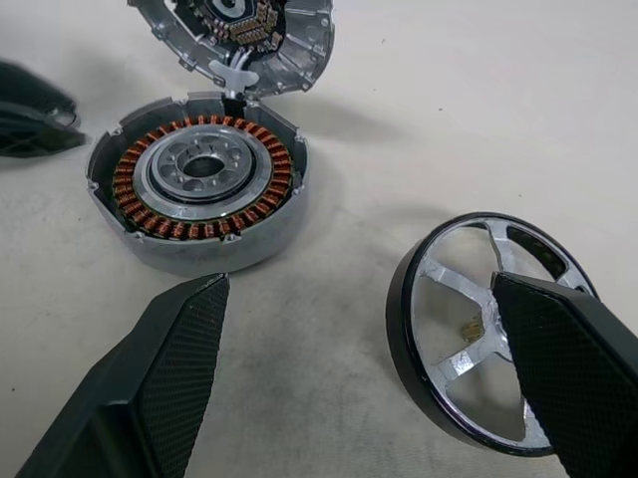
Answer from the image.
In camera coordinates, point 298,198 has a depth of 16.2 cm.
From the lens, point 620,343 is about 6.5 cm away.
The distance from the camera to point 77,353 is 14.4 cm.
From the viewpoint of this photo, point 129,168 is 17.1 cm away.
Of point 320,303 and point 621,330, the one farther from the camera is point 320,303.
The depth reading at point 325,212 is 18.9 cm.
